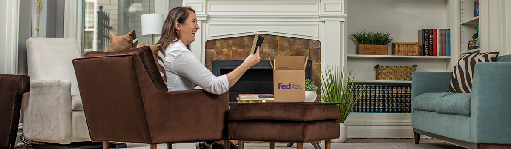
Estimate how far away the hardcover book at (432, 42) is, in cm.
375.4
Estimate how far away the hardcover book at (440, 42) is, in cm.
374.8
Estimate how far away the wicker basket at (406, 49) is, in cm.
373.8
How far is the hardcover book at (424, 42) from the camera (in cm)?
378.7
